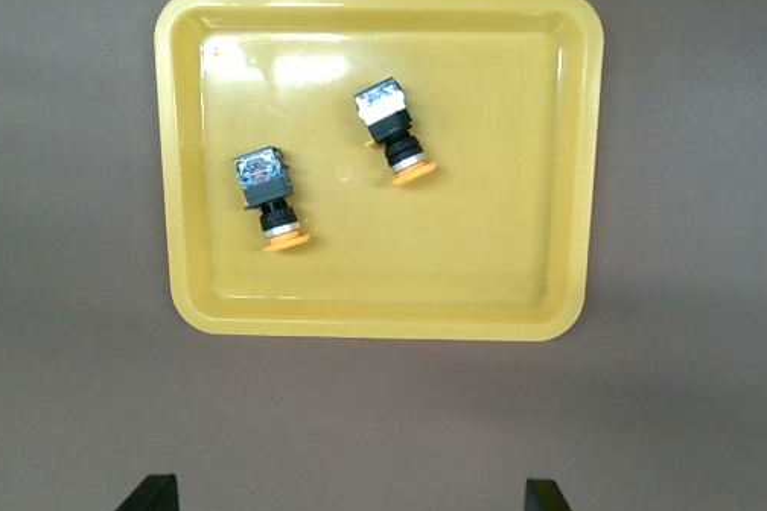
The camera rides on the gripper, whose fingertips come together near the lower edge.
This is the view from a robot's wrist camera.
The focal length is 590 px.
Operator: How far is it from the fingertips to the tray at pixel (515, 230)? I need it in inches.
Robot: 13.9 inches
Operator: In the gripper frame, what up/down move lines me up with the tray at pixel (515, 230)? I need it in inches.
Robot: up 2.4 inches
